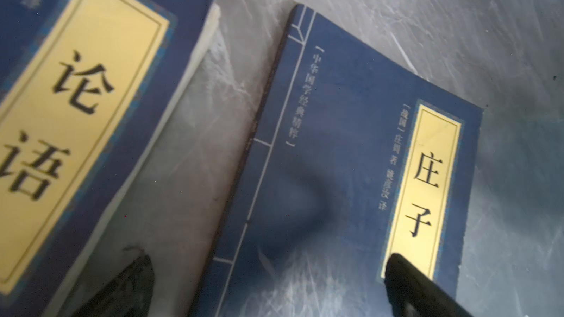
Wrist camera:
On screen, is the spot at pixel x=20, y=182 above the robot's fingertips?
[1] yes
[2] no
1
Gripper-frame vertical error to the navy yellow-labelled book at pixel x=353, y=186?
up: 0.009 m
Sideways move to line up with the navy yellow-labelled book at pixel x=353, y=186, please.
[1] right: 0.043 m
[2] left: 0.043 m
1
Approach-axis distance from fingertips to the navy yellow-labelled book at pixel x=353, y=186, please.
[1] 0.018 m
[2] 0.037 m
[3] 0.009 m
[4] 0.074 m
2
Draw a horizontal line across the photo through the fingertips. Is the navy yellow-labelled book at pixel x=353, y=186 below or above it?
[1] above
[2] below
1
